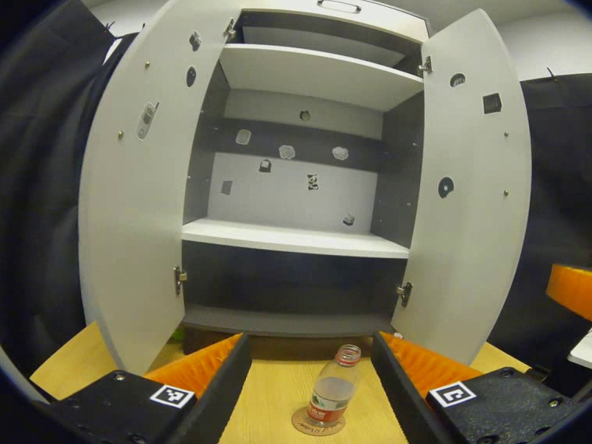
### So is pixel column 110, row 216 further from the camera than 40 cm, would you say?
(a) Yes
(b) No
b

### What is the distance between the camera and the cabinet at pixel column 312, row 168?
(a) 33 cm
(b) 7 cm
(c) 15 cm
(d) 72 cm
d

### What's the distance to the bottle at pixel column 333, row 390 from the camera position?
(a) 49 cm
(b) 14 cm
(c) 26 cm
c

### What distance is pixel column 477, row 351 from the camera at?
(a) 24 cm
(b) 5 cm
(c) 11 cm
a

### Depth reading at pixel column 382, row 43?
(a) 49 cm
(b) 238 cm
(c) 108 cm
a

